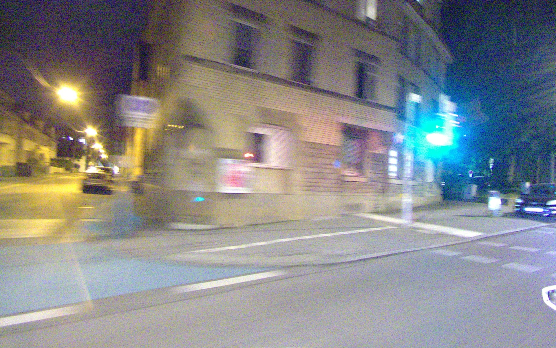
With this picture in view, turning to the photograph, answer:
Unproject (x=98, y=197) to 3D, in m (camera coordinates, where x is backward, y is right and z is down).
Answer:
(-16.51, -10.50, 1.21)

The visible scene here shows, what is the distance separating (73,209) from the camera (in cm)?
1160

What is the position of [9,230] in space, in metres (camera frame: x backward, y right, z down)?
(-7.54, -7.16, 1.39)

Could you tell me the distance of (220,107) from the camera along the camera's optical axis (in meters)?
8.99

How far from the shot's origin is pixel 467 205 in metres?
16.5

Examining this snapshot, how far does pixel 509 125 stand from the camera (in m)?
18.7

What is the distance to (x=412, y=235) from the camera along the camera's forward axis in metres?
7.94

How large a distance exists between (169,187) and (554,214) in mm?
15424

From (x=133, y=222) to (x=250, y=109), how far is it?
5249 millimetres

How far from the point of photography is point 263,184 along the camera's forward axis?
9.97 metres

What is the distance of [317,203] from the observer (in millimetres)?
10836

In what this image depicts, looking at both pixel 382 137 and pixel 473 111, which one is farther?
pixel 473 111

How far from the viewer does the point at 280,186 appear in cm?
1032

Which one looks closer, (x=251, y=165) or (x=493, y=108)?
(x=251, y=165)

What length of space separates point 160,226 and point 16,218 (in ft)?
15.4

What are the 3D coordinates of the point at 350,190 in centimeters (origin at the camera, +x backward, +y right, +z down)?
(-1240, 305, 58)

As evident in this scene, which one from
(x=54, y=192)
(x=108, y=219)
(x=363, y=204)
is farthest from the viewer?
(x=54, y=192)

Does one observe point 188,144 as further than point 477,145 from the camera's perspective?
No

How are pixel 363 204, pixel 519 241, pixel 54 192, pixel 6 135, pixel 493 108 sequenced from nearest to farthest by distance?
pixel 519 241 → pixel 363 204 → pixel 54 192 → pixel 493 108 → pixel 6 135

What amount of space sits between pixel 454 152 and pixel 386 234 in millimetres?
18129

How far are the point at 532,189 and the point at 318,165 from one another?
11.1 metres

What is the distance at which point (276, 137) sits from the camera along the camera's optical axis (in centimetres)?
1026

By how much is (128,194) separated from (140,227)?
38.3 feet
